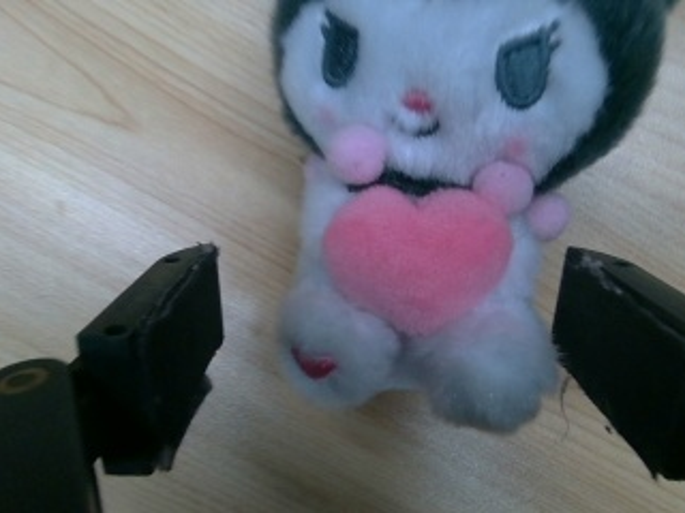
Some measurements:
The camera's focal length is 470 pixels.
| depth at the small plush toy @ [420, 214] | 3.0in |
| the point at [187, 97] → the point at [281, 35] length | 1.8in |
| the point at [313, 490] z distance from camera | 5.2in |
